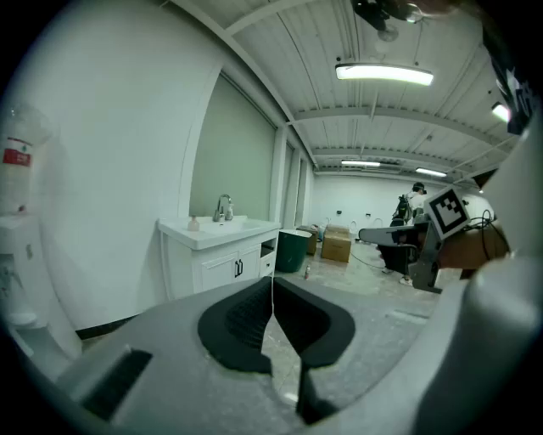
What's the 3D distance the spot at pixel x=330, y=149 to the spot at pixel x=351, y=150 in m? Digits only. 0.62
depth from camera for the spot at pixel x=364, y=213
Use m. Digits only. 4.14
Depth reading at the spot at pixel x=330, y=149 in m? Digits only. 3.37
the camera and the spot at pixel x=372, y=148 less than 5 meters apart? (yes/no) Yes
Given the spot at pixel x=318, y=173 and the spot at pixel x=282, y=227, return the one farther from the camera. spot at pixel x=318, y=173
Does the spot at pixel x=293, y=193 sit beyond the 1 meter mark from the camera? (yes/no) Yes
